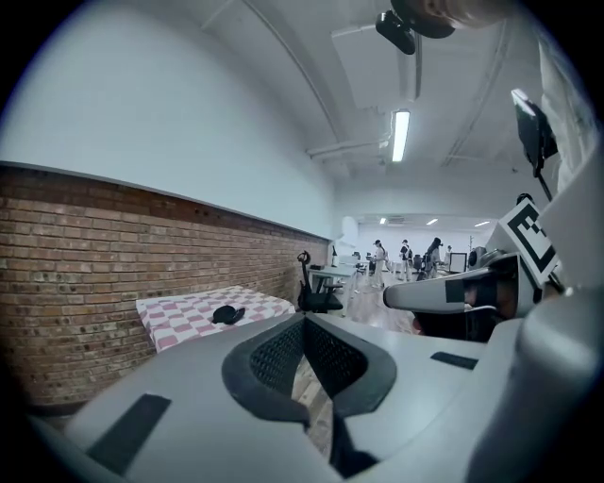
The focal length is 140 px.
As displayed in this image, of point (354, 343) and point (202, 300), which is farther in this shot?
point (202, 300)

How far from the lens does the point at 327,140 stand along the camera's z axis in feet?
7.12

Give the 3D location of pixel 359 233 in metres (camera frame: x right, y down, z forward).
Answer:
(2.577, -0.417, 6.080)

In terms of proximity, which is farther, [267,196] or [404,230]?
[404,230]

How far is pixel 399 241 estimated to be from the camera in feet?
17.38

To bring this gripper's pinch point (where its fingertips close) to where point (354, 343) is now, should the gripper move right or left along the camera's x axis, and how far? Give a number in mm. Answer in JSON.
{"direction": "right", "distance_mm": 21}

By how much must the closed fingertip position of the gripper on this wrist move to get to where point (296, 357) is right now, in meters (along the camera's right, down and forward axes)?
(-0.011, 0.036, -0.016)

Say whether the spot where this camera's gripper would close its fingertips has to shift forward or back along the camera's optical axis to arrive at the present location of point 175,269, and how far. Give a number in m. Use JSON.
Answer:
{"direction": "forward", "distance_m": 0.668}

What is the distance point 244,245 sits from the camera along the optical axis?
1343mm

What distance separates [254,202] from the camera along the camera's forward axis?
1251mm

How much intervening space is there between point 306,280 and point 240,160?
146.1 centimetres

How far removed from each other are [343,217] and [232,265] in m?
2.91

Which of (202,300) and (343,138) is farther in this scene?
(343,138)

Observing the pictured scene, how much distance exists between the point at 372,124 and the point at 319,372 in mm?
2894

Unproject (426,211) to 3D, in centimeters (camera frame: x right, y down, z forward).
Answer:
(282.2, -70.4, 258.2)

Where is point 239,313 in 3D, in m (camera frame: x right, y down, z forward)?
(-0.330, 0.379, 0.681)

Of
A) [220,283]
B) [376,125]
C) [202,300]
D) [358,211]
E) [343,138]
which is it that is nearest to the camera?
[202,300]

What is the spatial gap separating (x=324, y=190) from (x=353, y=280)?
1.95m

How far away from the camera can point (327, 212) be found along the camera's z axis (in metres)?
3.14

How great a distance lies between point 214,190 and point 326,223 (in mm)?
2421

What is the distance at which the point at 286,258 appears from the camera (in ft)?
6.52

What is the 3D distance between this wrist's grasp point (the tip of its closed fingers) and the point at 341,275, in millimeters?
2300

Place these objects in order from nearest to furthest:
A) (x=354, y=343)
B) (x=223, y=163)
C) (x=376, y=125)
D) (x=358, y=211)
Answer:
(x=354, y=343), (x=223, y=163), (x=376, y=125), (x=358, y=211)

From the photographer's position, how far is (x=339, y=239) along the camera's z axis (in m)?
3.49

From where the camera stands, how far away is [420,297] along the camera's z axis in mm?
103

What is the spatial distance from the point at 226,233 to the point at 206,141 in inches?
29.54

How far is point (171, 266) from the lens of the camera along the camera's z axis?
2.473ft
